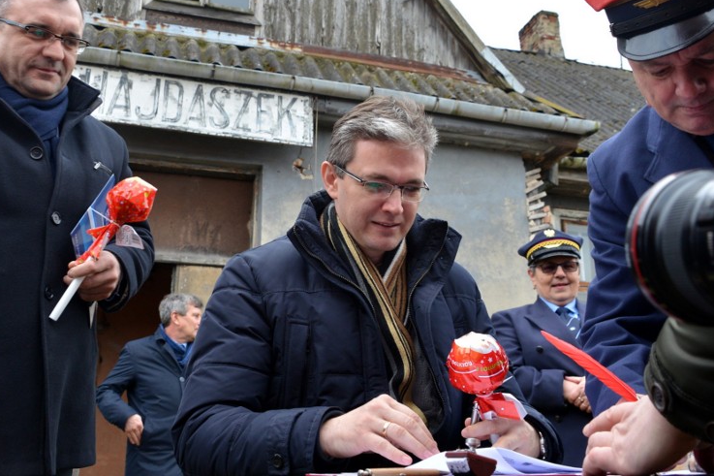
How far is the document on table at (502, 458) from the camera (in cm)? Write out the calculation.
Opposite edges: (432, 456), (581, 471)
Actual size ≈ 29.6 cm
Size in the image = √((581 − 432)² + (471 − 456)²) = 150 px
Focal length ≈ 750 px
Distance from the camera = focal length × actual size / size in the image = 750 × 29.6 / 150 = 148.0 cm
